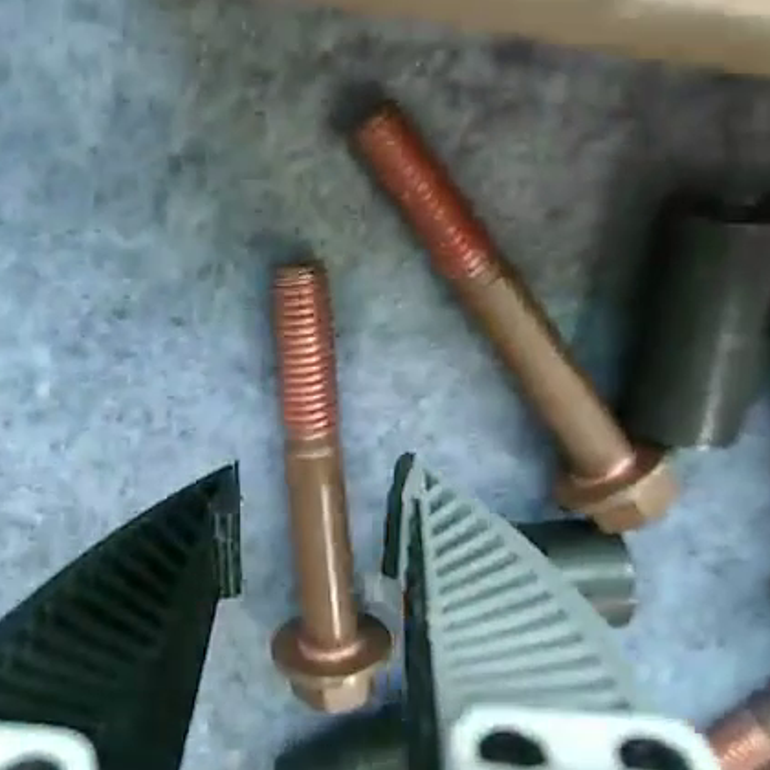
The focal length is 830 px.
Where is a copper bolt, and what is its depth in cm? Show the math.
Position in the image: (303, 349)
Edges: (331, 316), (331, 712)
Apparent size = 712 − 316 = 396 px
True size ≈ 6.2 cm
Distance from the camera = focal length × true size ÷ apparent size = 830 × 6.2 ÷ 396 = 13.0 cm
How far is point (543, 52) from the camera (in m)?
0.110
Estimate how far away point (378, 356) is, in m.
0.125
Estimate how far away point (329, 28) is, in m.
0.108
